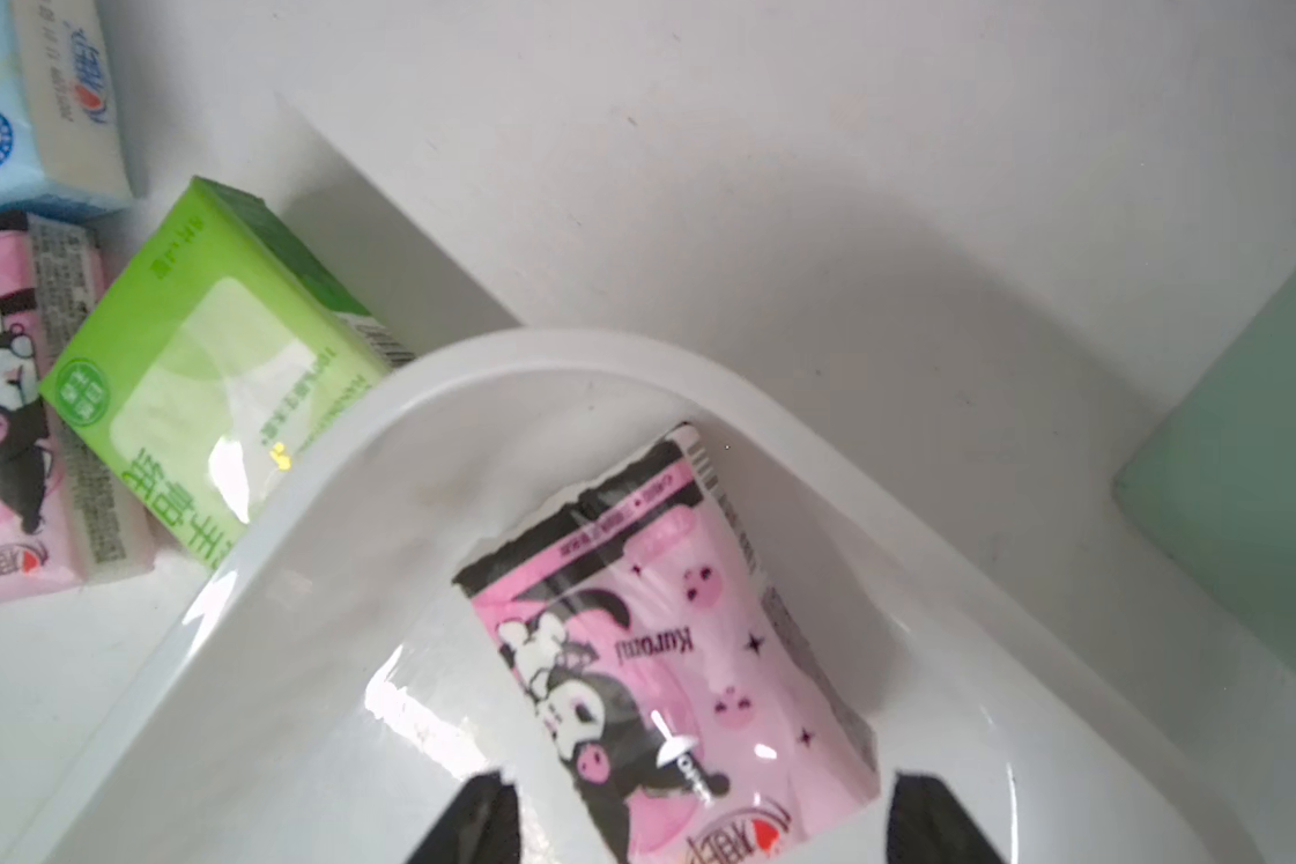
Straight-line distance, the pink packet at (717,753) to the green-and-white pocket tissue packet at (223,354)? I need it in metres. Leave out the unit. 0.114
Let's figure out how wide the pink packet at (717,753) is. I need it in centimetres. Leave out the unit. 4.7
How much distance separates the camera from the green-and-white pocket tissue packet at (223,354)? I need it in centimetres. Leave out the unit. 14.8
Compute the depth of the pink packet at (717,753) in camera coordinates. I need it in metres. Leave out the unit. 0.135
